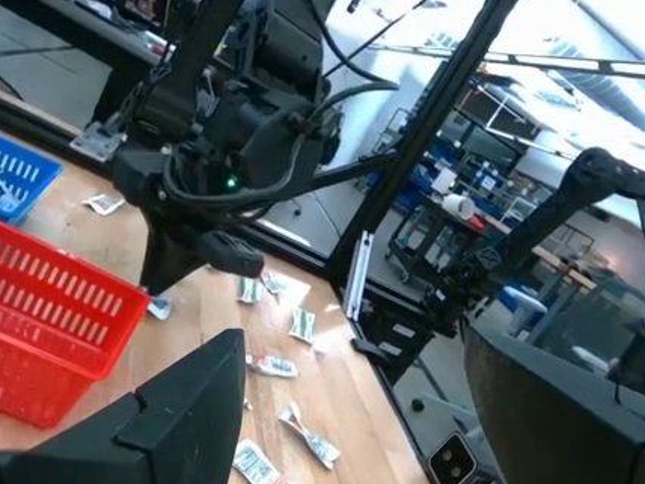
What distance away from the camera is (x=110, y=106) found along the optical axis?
3.390 ft

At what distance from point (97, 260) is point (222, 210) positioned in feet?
0.56

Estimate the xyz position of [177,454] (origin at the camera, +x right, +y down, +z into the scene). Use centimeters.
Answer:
(-2.0, 2.9, 6.5)

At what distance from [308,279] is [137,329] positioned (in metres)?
0.38

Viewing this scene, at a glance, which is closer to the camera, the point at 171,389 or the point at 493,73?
the point at 171,389

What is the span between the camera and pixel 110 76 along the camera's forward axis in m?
1.02

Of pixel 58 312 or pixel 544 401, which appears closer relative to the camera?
pixel 544 401

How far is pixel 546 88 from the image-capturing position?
4186 mm

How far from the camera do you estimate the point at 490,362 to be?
9.3cm

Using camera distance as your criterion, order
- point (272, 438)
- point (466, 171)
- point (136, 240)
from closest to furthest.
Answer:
point (272, 438) < point (136, 240) < point (466, 171)

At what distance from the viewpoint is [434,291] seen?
37.12 inches

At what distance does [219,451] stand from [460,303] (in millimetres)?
885

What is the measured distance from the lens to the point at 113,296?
34.9cm

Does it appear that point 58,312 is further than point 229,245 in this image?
No

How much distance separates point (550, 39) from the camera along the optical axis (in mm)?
3939

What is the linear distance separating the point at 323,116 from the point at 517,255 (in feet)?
1.97

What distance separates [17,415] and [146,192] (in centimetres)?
18.3

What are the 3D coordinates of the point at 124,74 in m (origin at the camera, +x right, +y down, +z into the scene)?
(-0.415, -0.349, 1.012)

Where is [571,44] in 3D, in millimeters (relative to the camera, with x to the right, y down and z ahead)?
(1944, -1540, 3899)

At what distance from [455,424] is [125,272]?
255.0 cm

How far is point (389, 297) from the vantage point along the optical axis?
87.1cm

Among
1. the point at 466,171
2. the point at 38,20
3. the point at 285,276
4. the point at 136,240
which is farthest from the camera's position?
the point at 466,171

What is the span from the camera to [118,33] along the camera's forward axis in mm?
1010
